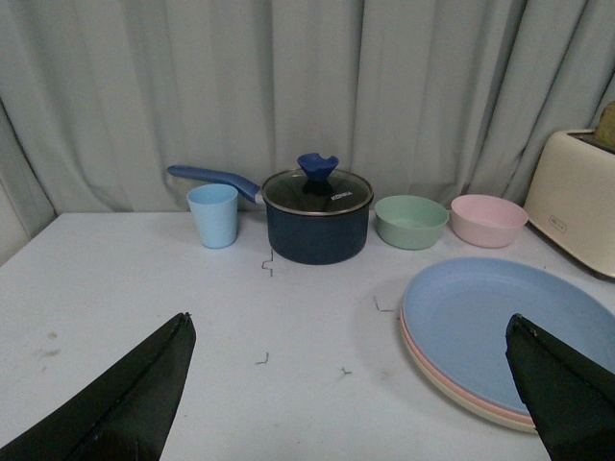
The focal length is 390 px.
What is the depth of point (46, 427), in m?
0.063
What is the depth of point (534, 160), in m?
0.653
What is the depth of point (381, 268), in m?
0.562
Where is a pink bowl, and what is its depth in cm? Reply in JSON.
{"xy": [485, 213], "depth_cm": 67.4}
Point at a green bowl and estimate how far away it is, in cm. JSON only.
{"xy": [405, 215], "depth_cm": 67.1}
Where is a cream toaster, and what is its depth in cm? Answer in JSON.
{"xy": [569, 206], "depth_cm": 57.7}
